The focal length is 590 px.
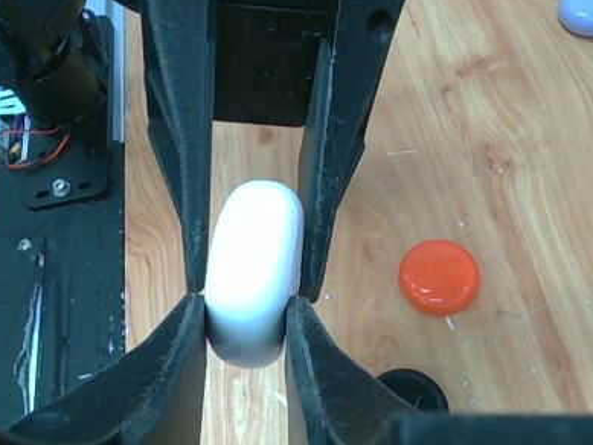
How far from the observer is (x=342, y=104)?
0.546ft

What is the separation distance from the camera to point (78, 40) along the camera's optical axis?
520 millimetres

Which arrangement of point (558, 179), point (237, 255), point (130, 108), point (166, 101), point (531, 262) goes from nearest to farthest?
point (237, 255) < point (166, 101) < point (531, 262) < point (558, 179) < point (130, 108)

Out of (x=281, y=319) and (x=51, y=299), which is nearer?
(x=281, y=319)

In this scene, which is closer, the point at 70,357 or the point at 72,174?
the point at 70,357

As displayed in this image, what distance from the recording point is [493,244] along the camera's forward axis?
391 mm

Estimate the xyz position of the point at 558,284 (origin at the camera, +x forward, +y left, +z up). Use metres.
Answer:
(0.373, -0.163, -0.038)

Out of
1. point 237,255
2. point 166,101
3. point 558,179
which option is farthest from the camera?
point 558,179

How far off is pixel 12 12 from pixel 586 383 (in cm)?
41.1

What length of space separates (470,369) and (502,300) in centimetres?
4.9

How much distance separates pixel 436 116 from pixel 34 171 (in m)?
0.318

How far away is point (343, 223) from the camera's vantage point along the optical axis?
415 mm

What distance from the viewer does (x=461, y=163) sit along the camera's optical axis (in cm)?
42.5

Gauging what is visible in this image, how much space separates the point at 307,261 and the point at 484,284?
240 mm

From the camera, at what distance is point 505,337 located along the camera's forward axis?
36.2 cm

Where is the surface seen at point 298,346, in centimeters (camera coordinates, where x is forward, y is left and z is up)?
(10.8, 0.0, -2.3)

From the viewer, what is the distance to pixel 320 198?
168 millimetres

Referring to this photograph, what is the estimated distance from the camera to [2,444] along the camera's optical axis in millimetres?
40

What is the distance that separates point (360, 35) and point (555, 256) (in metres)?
0.273

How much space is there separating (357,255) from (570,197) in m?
0.147

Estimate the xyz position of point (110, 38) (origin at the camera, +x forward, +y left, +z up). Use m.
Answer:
(0.535, 0.169, 0.167)

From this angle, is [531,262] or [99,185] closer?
[531,262]

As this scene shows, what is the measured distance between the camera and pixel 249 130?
469 mm
